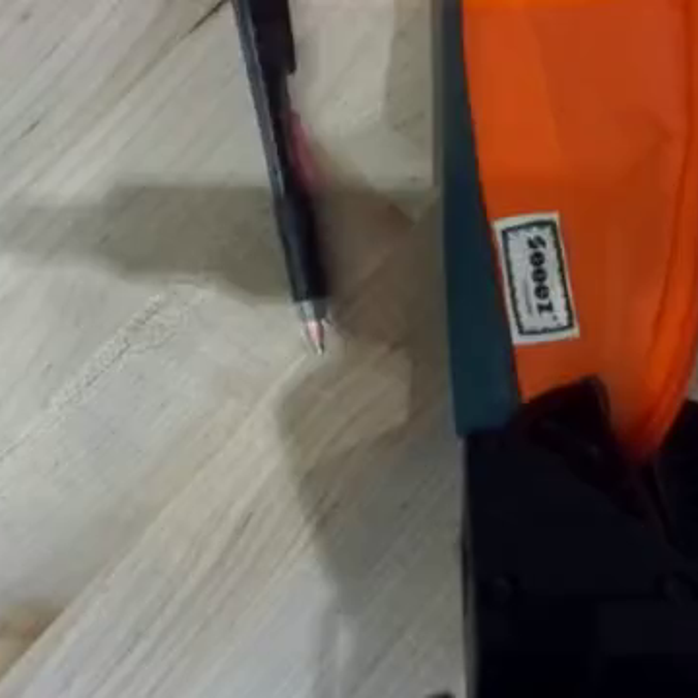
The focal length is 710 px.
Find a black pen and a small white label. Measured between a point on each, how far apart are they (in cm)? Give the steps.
Black pen: pixel (272, 35), depth: about 22.1 cm
Small white label: pixel (530, 258), depth: about 19.2 cm
Gap across the image: about 10.7 cm
Depth gap = 22.1 - 19.2 = 2.9 cm
Total distance = sqrt(gap across the image^2 + depth gap^2) = sqrt(10.7^2 + 2.9^2) = 11.1 cm
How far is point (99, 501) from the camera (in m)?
0.22
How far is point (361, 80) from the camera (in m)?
0.23
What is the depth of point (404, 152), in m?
0.24
